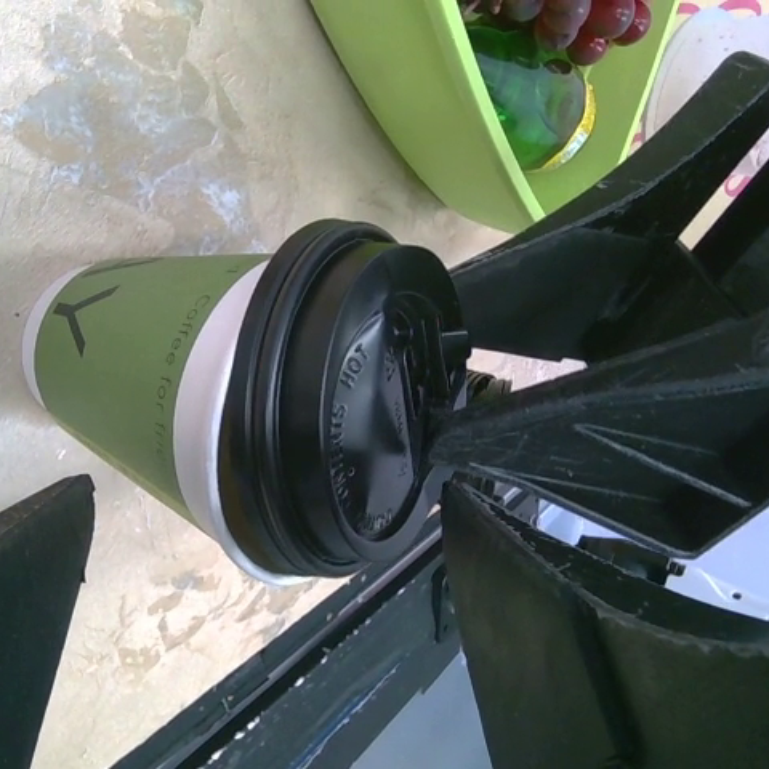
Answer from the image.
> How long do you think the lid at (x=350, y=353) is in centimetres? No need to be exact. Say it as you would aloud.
Eight centimetres
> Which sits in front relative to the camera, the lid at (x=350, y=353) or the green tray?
The lid
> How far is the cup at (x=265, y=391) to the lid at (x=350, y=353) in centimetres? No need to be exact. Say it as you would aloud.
Two centimetres
